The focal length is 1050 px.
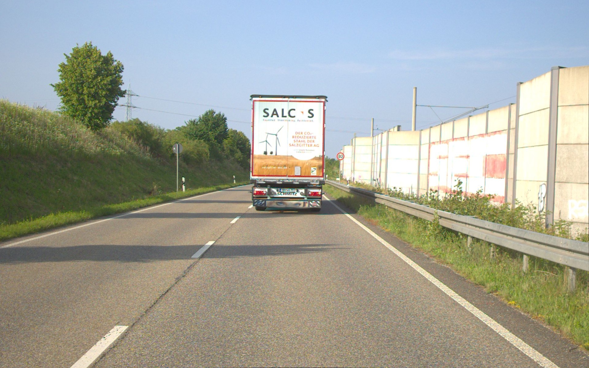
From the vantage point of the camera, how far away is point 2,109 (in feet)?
167

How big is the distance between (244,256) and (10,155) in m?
24.5

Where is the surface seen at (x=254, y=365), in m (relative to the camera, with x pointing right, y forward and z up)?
(-0.29, 8.06, -1.41)

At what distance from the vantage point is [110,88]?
2812 inches

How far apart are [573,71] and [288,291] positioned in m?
17.1

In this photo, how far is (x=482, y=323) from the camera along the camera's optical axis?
34.8ft

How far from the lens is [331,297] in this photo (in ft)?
41.1

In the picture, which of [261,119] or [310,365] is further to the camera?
[261,119]

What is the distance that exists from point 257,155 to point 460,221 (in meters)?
15.6

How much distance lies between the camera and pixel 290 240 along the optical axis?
22.6 meters

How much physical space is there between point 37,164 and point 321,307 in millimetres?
32893

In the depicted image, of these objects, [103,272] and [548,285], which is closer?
[548,285]

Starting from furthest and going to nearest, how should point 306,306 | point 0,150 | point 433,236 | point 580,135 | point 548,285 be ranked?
point 0,150 > point 580,135 > point 433,236 > point 548,285 > point 306,306

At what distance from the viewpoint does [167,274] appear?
581 inches

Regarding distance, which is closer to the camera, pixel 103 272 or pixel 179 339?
pixel 179 339

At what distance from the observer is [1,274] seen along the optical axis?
14156 millimetres

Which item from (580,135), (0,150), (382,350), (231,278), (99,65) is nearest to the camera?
(382,350)

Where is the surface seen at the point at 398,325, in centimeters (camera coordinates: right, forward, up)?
(104, 1040, -143)

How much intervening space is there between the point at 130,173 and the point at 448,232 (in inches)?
1605

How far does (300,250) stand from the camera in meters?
19.7

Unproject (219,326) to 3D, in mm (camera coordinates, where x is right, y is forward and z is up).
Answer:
(-705, 10110, -1394)

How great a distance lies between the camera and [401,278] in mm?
14916

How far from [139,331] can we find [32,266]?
608 centimetres
